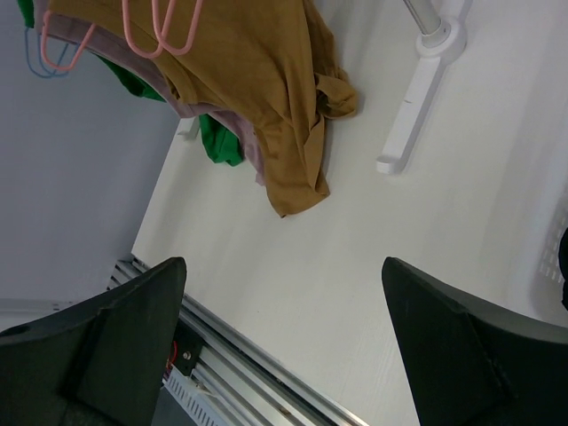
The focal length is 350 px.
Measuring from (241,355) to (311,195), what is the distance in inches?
10.77

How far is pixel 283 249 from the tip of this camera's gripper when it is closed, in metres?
0.390

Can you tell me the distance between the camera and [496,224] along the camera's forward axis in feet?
1.188

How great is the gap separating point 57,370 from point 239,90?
503mm

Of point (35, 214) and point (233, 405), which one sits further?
point (35, 214)

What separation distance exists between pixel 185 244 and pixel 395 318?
0.627 m

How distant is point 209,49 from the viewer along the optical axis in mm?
473

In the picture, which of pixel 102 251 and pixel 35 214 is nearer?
pixel 35 214

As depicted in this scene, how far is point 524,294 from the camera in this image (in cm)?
33.2

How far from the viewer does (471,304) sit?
0.297 ft

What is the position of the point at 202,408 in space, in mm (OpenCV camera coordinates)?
(-138, 312, 561)

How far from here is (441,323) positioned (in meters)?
0.093

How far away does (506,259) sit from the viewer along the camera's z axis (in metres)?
0.349

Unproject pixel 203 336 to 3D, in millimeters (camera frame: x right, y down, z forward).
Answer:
(-146, 208, 602)

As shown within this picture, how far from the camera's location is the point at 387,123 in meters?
0.477

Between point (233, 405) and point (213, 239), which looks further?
point (213, 239)

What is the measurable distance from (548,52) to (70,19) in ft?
1.793

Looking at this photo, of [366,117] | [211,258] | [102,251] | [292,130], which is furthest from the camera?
[102,251]

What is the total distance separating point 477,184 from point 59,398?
41.4 cm

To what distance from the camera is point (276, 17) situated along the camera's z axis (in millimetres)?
493

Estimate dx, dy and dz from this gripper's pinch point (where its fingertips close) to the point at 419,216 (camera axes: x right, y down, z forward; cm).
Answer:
(16.0, -2.0, 26.7)

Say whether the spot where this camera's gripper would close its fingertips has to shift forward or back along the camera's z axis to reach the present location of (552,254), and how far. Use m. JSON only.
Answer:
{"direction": "forward", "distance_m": 0.177}

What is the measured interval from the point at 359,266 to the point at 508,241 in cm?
16.9

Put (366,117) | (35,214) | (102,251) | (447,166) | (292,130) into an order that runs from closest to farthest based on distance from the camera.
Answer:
1. (447,166)
2. (366,117)
3. (292,130)
4. (35,214)
5. (102,251)

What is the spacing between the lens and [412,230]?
16.45 inches

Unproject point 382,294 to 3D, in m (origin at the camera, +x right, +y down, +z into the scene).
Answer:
(0.115, 0.094, 0.422)

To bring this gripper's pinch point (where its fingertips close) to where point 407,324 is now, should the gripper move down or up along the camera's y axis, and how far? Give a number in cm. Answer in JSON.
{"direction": "down", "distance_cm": 1.8}
